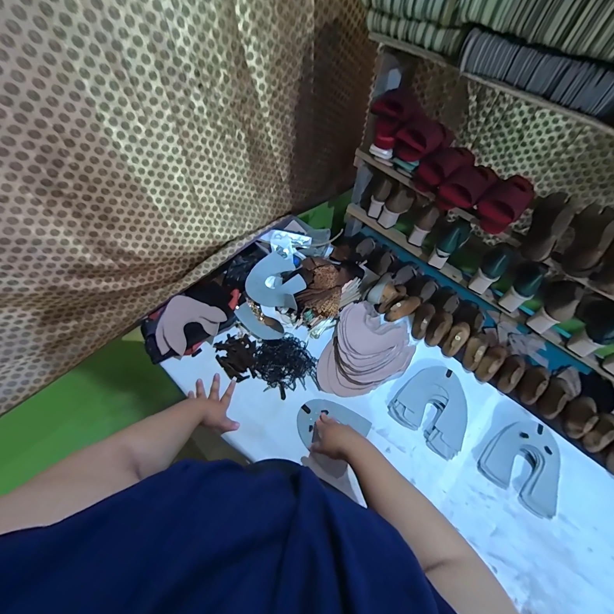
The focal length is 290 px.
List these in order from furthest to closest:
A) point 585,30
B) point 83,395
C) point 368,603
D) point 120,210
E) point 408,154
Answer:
point 83,395 → point 408,154 → point 120,210 → point 585,30 → point 368,603

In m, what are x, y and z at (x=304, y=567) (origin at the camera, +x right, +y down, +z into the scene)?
(-0.002, 0.208, 0.228)

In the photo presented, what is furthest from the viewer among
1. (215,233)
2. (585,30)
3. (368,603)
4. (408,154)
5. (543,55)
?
(215,233)

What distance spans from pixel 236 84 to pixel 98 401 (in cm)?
110.1

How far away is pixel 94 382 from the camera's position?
1.002 metres

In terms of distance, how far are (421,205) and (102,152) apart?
38.16 inches

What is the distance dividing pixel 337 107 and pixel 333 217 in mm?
525

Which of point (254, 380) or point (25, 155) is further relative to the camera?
point (254, 380)

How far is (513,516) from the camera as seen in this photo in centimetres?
62.3

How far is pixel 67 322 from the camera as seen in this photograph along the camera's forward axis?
763 mm

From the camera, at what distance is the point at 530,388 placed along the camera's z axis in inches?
29.98

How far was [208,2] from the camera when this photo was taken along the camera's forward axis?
527mm

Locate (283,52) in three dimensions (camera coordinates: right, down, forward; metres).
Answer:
(-0.057, -0.606, 0.682)

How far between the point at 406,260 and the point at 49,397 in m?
1.362

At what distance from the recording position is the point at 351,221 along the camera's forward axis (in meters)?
1.152

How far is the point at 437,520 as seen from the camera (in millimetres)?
409

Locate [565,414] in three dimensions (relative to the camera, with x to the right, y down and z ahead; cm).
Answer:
(67.5, 28.1, 74.8)

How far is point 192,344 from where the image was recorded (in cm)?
79.8

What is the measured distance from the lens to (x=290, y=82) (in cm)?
74.6

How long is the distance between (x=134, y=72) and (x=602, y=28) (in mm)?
757

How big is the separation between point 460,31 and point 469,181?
0.970 ft

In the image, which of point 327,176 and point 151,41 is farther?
point 327,176
